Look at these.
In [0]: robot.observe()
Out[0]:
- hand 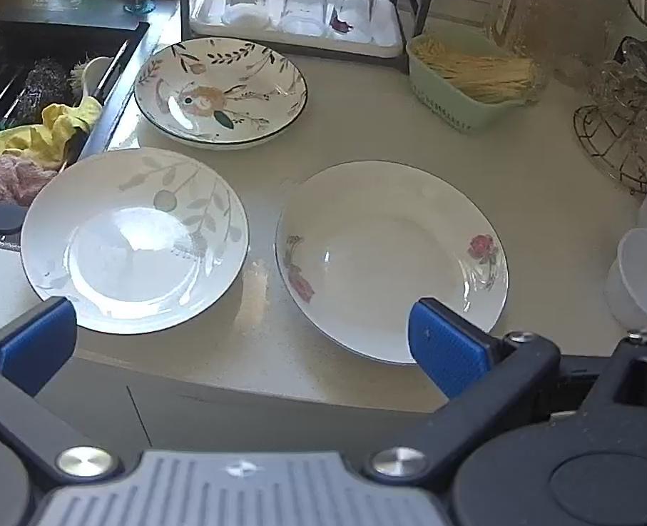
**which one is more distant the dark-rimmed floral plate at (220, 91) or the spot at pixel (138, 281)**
the dark-rimmed floral plate at (220, 91)

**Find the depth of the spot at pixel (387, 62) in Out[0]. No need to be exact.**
around 64 centimetres

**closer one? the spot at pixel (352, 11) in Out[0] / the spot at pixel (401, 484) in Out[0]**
the spot at pixel (401, 484) in Out[0]

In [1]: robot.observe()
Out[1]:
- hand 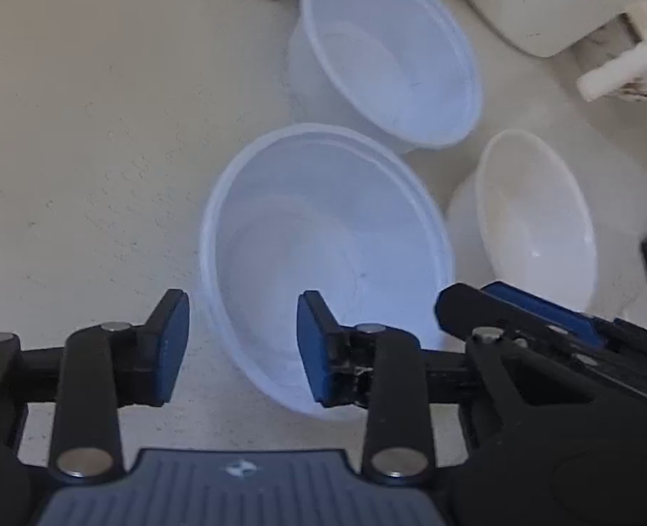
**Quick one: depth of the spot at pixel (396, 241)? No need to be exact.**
around 25 centimetres

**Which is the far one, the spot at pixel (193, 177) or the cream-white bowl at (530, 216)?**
the cream-white bowl at (530, 216)

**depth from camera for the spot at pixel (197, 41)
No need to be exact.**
around 25 centimetres

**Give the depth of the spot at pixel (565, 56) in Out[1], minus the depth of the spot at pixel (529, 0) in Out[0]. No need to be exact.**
-13 centimetres

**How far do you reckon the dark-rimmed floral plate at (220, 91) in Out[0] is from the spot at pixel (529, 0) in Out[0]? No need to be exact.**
around 42 centimetres

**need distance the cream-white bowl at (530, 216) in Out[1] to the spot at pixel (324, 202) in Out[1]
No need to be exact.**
around 16 centimetres

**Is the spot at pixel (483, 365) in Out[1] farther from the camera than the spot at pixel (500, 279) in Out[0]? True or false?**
false

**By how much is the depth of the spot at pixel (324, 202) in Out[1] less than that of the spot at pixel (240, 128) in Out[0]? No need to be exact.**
28 centimetres

